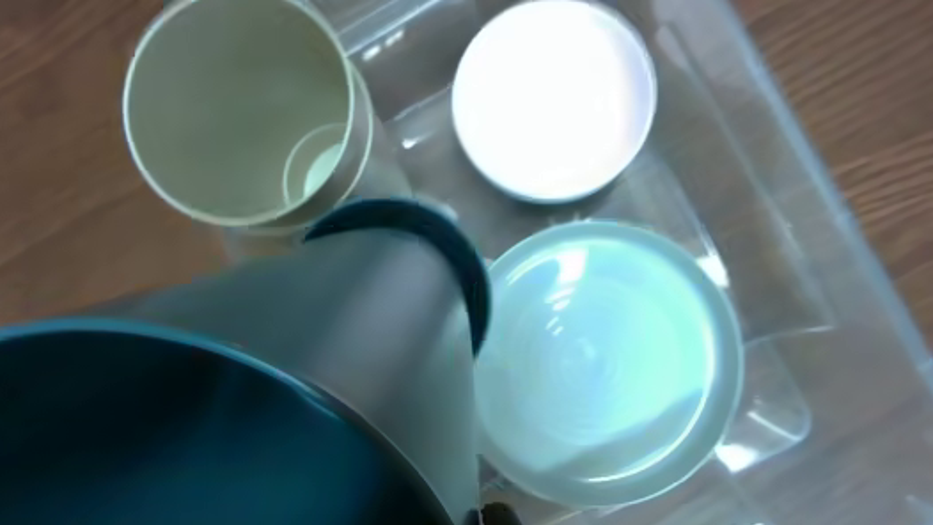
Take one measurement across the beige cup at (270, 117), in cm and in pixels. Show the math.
True size ~ 9.4 cm
Edge pixels: (123, 117), (371, 117)
Size in the image = 371 - 123 = 248 px
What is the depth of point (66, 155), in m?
0.444
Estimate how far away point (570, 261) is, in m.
0.390
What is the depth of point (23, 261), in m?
0.446
